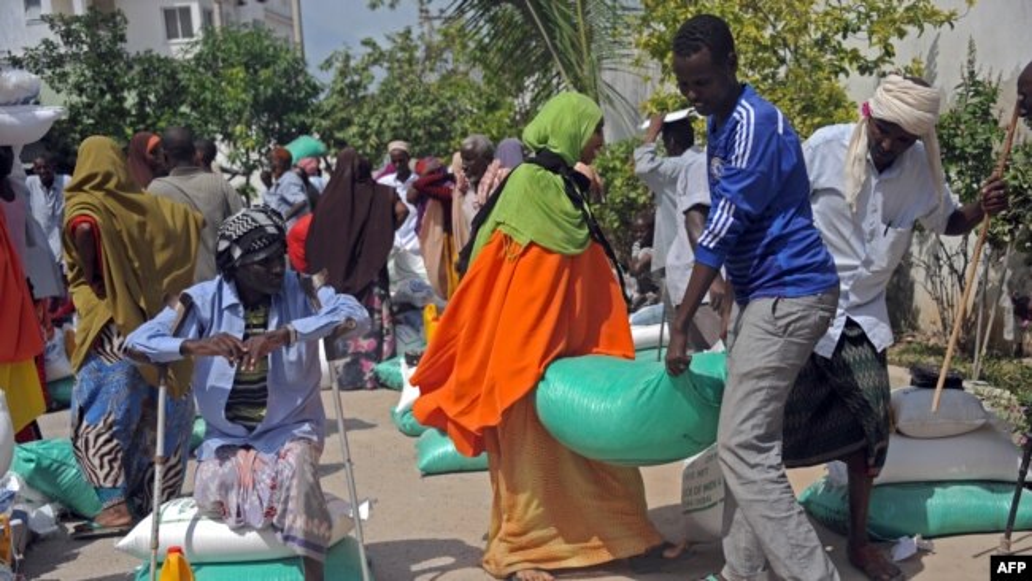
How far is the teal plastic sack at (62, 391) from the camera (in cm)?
951.6
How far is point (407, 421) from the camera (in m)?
7.984
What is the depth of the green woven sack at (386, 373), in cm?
977.3
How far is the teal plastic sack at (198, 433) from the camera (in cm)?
747.5
